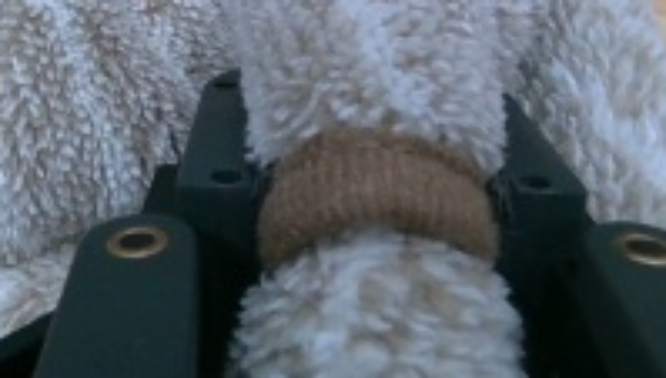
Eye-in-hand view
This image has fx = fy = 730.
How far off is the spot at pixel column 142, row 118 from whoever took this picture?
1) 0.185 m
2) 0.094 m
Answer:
2)
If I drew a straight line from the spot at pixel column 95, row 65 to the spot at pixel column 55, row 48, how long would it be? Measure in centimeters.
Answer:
0.5 cm
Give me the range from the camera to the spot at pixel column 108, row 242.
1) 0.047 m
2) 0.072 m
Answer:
2)
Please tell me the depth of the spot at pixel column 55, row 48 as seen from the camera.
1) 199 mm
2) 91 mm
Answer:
2)
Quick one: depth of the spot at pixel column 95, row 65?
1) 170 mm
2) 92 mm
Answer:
2)
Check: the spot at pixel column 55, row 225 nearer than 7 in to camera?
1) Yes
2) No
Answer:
1)
